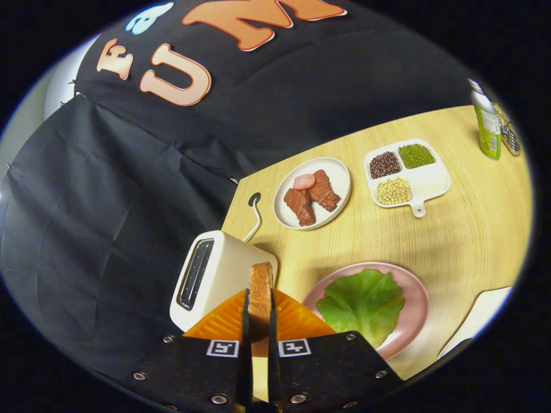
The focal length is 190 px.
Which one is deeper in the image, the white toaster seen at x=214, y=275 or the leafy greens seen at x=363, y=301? The white toaster
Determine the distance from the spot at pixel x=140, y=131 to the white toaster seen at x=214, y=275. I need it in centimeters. 96.7 cm
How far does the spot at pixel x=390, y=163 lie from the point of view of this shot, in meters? 0.316 m
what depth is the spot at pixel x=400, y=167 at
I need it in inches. 11.6 in
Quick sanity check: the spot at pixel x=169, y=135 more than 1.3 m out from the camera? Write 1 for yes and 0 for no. 0
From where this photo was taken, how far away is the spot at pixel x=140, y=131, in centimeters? 72.3 cm
